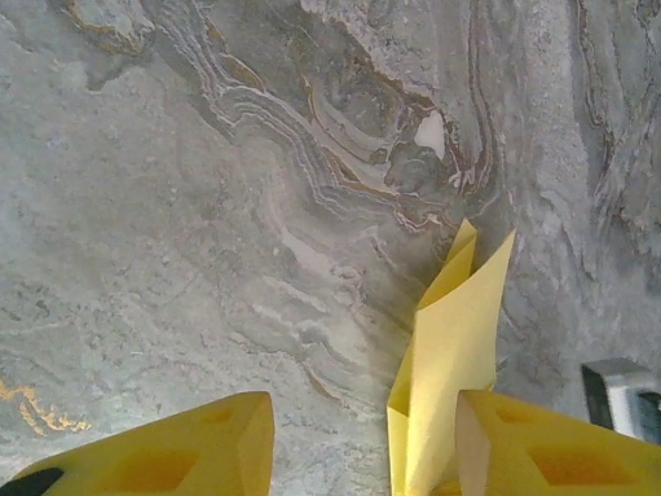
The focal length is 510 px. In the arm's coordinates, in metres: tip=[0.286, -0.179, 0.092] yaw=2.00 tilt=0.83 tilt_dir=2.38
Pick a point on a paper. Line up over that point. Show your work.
Paper: pixel (450, 351)
Where the gripper would land: (171, 318)
Offset right in the picture ≈ 0.124 m
Offset up in the picture ≈ -0.045 m
Picture right, in the arm's axes = (cos(yaw), sin(yaw)) = (cos(2.00), sin(2.00)) = (-0.416, 0.909)
Picture up, in the arm's axes = (-sin(yaw), cos(yaw)) = (-0.909, -0.416)
Move = offset right × picture right + offset up × picture up = 0.124 × (-0.416, 0.909) + (-0.045) × (-0.909, -0.416) = (-0.011, 0.131) m
New position = tip + move = (0.286, -0.179) + (-0.011, 0.131) = (0.275, -0.048) m
Distance to move = √((-0.011)² + 0.131²) = 0.131 m
Already lined up (within 0.02 m)? 0.131 ≥ 0.02, so no
